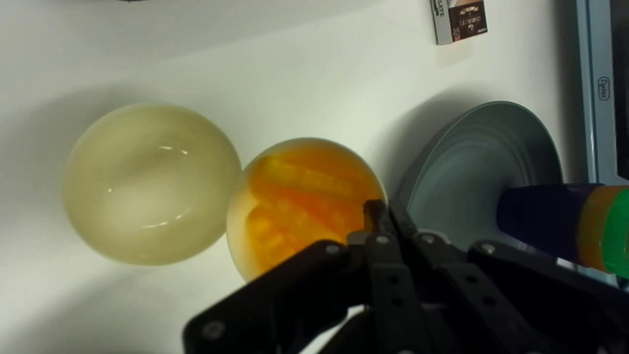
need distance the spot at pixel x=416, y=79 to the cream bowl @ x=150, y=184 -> around 23.4 cm
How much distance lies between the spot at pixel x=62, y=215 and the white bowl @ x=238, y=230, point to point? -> around 10.2 cm
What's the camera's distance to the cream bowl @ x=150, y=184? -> around 19.7 cm
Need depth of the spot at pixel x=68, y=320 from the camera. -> around 20.1 cm
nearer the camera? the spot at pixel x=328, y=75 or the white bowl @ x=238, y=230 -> the white bowl @ x=238, y=230
